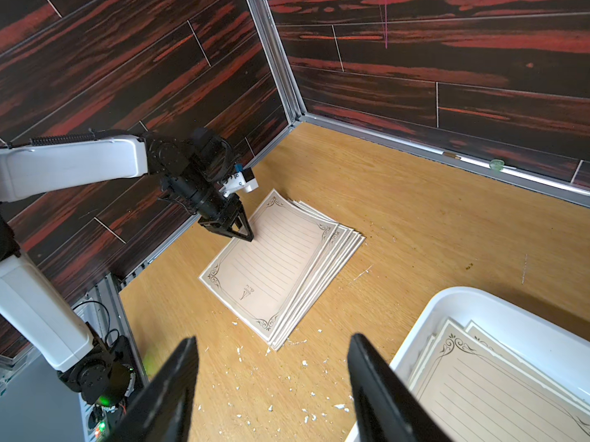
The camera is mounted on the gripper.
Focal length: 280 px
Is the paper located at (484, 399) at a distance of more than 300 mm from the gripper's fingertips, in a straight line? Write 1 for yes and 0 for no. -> 1
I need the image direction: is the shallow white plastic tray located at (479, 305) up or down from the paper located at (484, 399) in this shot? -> up
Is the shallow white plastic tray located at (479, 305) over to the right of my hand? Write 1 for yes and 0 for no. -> 1
